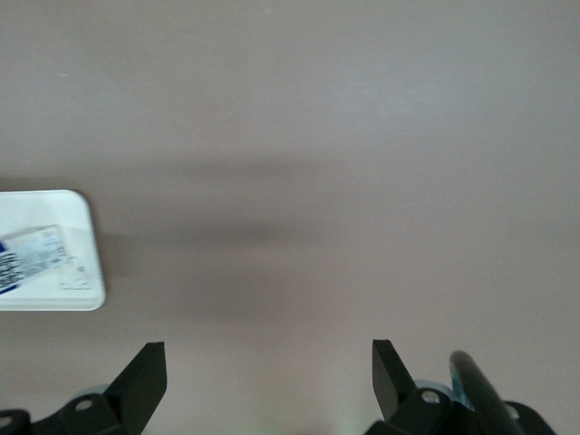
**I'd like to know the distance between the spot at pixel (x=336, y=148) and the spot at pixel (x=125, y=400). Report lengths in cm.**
45.7

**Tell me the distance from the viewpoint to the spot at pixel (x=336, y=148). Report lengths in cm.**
52.3

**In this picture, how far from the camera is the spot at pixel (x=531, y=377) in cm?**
58.9

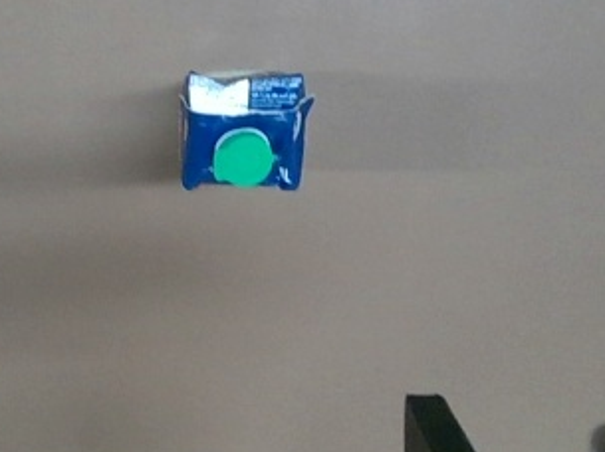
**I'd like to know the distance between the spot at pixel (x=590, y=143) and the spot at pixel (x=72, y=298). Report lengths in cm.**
45.3

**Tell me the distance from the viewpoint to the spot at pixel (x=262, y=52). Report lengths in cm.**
61.4

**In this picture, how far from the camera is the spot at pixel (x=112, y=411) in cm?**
68.4

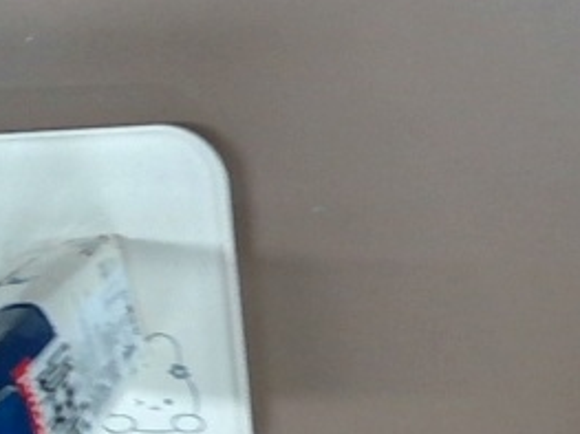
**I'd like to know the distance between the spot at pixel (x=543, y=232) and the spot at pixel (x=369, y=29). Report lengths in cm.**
13.8

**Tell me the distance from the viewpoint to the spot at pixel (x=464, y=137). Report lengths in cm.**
42.9

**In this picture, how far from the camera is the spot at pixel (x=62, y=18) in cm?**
43.4

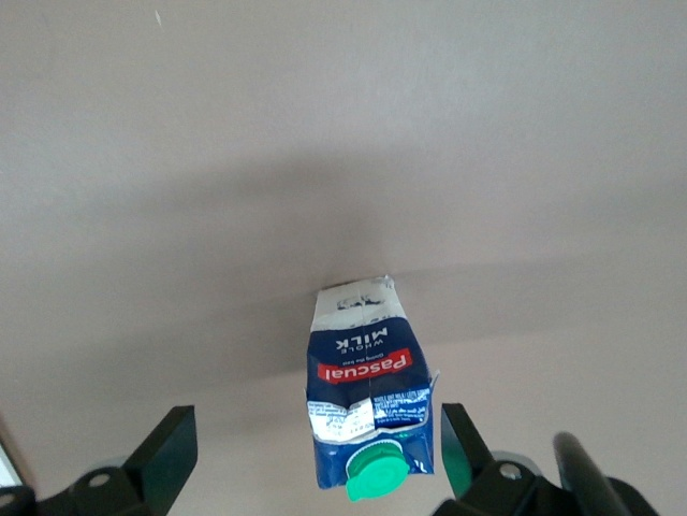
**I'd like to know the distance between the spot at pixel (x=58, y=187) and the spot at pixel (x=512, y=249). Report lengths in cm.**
42.9

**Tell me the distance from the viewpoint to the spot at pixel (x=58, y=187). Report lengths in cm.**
38.2

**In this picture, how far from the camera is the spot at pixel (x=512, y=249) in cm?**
39.3

